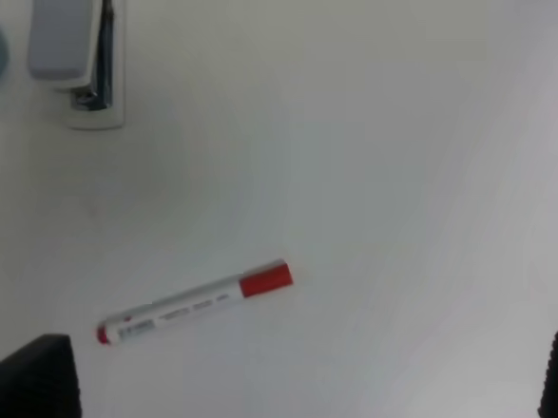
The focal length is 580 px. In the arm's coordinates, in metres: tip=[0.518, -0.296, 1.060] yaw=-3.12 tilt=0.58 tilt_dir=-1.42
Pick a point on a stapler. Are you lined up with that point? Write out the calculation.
Stapler: pixel (77, 35)
Spot straight below the gripper: (328, 343)
Offset right in the picture ~ -0.161 m
Offset up in the picture ~ 0.199 m
Picture right, in the arm's axes = (cos(yaw), sin(yaw)) = (cos(-3.12), sin(-3.12)) = (-1.000, -0.022)
Picture up, in the arm's axes = (-sin(yaw), cos(yaw)) = (0.022, -1.000)
Move = offset right * picture right + offset up * picture up = -0.161 * (-1.000, -0.022) + 0.199 * (0.022, -1.000) = (0.165, -0.195) m
Target = tip + move = (0.518, -0.296) + (0.165, -0.195) = (0.683, -0.491) m
Length of the move = sqrt(0.165**2 + (-0.195)**2) = 0.255 m
Lined up (within 0.02 m)? 0.255 >= 0.02, so no
